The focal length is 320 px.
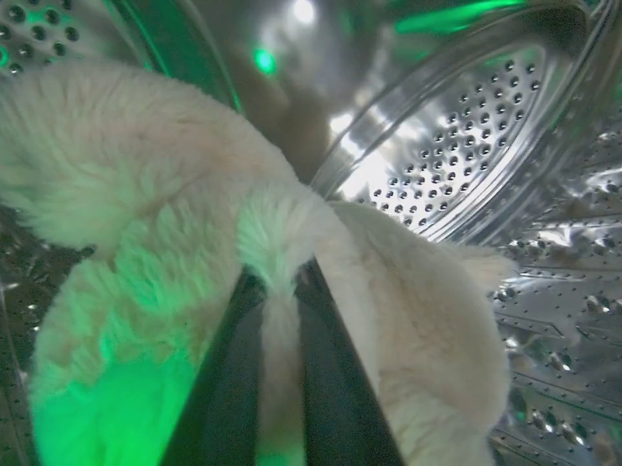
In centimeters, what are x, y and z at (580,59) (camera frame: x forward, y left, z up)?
(27.3, -23.4, 15.1)

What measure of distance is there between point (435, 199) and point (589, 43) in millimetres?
182

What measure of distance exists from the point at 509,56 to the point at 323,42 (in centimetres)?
16.6

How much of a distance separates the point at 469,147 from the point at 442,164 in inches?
1.14

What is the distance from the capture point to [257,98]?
0.238 meters

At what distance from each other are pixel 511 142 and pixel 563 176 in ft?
0.180

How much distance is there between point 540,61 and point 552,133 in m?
0.066

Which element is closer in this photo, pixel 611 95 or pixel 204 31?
pixel 204 31

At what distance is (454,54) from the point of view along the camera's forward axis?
26.2 centimetres

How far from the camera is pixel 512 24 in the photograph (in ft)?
0.845

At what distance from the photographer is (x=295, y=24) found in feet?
0.724

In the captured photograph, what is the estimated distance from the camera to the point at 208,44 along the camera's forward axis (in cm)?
21.0

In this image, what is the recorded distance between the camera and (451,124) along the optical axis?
29.3cm

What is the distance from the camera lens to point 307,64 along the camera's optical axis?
0.237m

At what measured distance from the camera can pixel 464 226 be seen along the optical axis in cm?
32.6

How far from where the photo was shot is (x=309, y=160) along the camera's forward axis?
0.901 ft

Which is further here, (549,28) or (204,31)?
(549,28)

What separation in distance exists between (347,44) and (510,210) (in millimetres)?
222

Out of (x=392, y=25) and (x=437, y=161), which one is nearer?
(x=392, y=25)

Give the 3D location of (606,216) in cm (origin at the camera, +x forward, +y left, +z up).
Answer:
(25.9, -23.8, 1.3)

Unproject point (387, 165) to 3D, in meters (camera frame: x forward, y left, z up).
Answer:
(0.298, -0.070, 0.063)
